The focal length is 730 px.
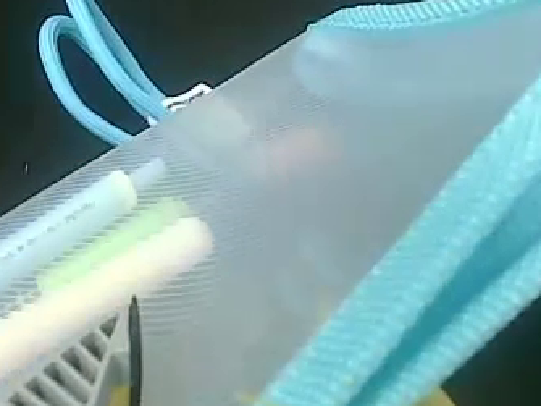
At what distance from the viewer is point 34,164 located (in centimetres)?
24.7

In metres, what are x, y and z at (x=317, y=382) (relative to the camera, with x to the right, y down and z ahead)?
(0.006, 0.024, 0.098)

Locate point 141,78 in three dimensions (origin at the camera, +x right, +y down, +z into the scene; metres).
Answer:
(-0.049, -0.047, 0.274)

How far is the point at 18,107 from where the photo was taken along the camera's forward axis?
0.855 ft

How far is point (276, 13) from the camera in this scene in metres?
0.31

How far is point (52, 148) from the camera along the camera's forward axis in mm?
253

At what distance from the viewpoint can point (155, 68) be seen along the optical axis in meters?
0.28

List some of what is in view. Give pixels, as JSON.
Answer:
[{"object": "pouch", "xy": [402, 169]}]

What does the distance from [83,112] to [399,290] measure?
0.19m

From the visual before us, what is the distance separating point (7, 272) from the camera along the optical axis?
0.20 metres

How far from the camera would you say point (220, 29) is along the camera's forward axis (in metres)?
0.30

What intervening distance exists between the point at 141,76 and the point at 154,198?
8.4 cm

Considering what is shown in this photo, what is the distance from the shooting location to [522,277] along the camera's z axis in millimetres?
103

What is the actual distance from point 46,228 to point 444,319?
0.437 ft
